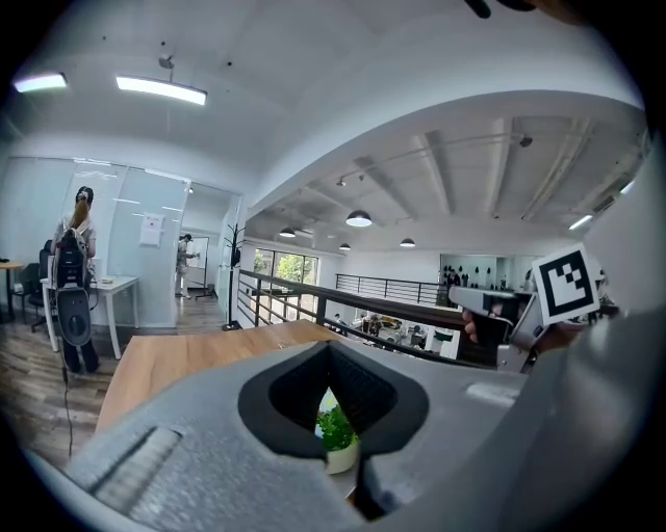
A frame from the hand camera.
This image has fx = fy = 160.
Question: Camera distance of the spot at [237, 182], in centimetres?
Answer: About 245.4 centimetres

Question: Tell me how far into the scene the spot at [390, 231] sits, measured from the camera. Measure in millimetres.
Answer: About 6510 millimetres

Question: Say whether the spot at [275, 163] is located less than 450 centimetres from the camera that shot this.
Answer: Yes

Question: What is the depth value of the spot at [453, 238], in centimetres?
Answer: About 501.0 centimetres

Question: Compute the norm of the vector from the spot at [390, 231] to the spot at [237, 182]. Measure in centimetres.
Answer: About 593.1 centimetres

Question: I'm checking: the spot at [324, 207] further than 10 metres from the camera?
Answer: No

